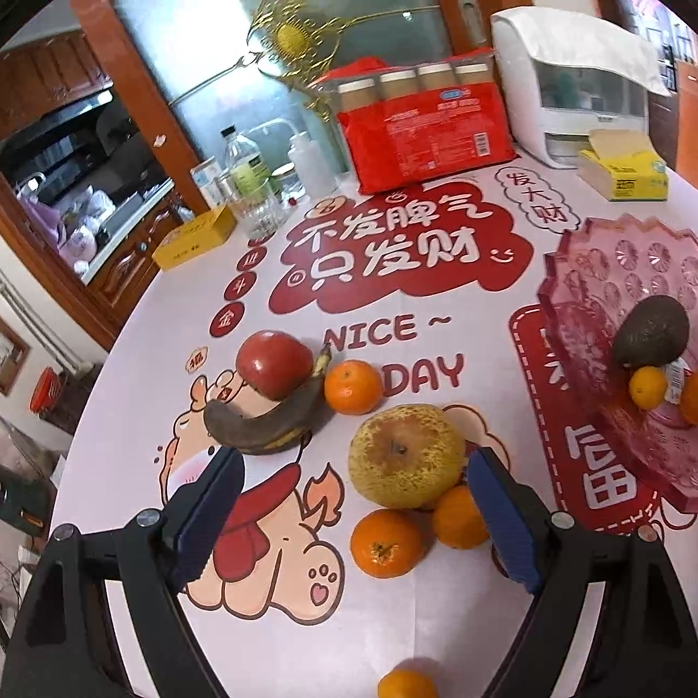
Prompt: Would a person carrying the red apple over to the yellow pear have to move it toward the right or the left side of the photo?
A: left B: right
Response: B

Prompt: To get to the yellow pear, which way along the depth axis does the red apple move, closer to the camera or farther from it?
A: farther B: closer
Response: B

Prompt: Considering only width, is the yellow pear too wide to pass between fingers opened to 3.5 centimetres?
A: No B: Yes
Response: B

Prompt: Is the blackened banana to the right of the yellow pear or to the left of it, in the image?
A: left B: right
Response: A

